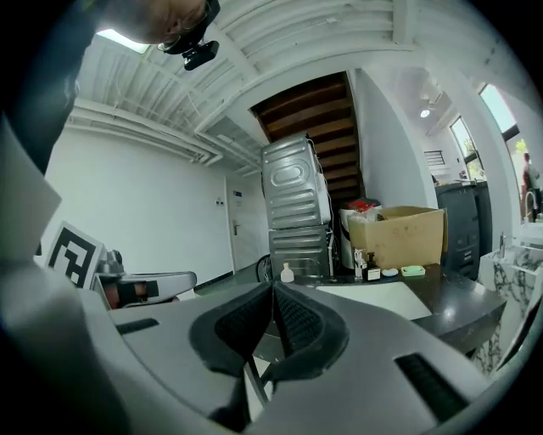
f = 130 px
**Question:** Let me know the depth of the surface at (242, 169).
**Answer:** 290.2 centimeters

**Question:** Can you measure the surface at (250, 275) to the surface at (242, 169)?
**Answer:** 236.6 centimeters

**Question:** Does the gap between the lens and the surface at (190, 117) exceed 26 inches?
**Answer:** yep

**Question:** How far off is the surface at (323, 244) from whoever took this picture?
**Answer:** 93.8 centimeters

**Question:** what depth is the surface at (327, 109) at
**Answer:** 126.0 centimeters

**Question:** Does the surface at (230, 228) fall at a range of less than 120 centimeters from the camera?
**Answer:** nope

